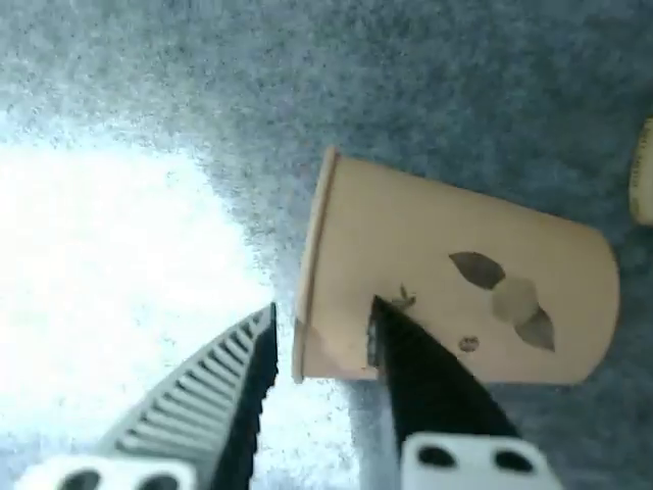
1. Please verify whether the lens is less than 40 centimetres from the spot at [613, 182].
yes
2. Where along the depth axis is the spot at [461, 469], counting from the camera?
Roughly 7.2 centimetres.
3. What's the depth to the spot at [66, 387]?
Somewhere near 20.3 centimetres.
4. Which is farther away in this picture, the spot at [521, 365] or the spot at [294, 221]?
The spot at [294, 221], by depth.
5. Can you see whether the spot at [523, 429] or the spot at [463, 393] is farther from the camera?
the spot at [523, 429]
